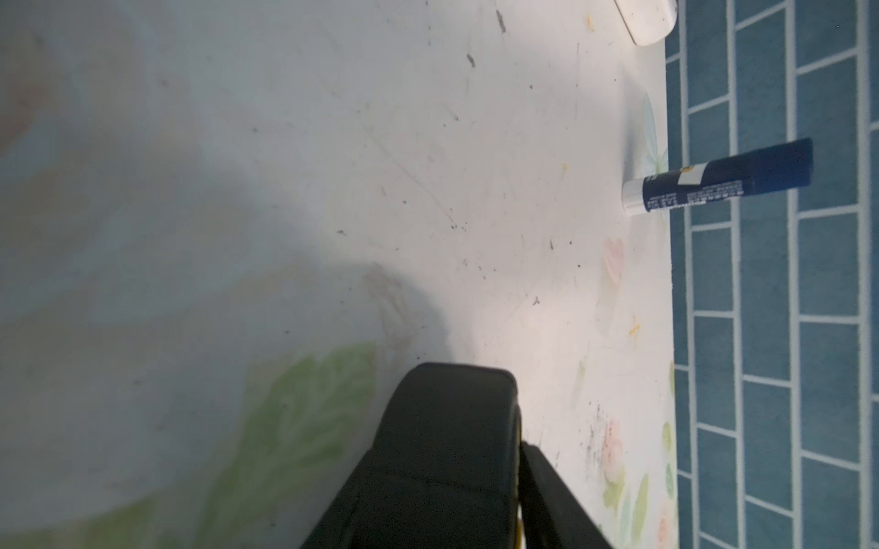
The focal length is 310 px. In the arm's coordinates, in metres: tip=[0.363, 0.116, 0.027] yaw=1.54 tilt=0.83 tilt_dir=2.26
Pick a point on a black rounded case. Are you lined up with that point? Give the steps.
Black rounded case: at (443, 451)
Spot straight below the gripper: (414, 440)
Offset right in the image: about -0.013 m (as if seen from straight overhead; perspective puts the point's pixel right of the landing spot)
Offset up in the image: about 0.012 m (as if seen from straight overhead; perspective puts the point's pixel below the landing spot)
Image right, in the arm's axes = (cos(yaw), sin(yaw)) = (cos(1.54), sin(1.54)) = (0.031, 1.000)
Image up, in the arm's axes = (-sin(yaw), cos(yaw)) = (-1.000, 0.031)
Move = offset right * image right + offset up * image up = -0.013 * (0.031, 1.000) + 0.012 * (-1.000, 0.031) = (-0.012, -0.013) m
Goal = tip + move = (0.363, 0.116) + (-0.012, -0.013) = (0.351, 0.103) m
Length of the move = sqrt((-0.012)^2 + (-0.013)^2) = 0.018 m
Lined up (within 0.02 m)? 0.018 < 0.02, so yes
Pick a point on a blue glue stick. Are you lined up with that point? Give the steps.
Blue glue stick: at (713, 178)
Spot straight below the gripper: (414, 440)
Offset right in the image: about 0.199 m
Offset up in the image: about 0.123 m
Image right, in the arm's axes = (cos(yaw), sin(yaw)) = (cos(1.54), sin(1.54)) = (0.031, 1.000)
Image up, in the arm's axes = (-sin(yaw), cos(yaw)) = (-1.000, 0.031)
Move = offset right * image right + offset up * image up = 0.199 * (0.031, 1.000) + 0.123 * (-1.000, 0.031) = (-0.117, 0.203) m
Goal = tip + move = (0.363, 0.116) + (-0.117, 0.203) = (0.246, 0.319) m
Length of the move = sqrt((-0.117)^2 + 0.203^2) = 0.234 m
Lined up (within 0.02 m)? 0.234 >= 0.02, so no
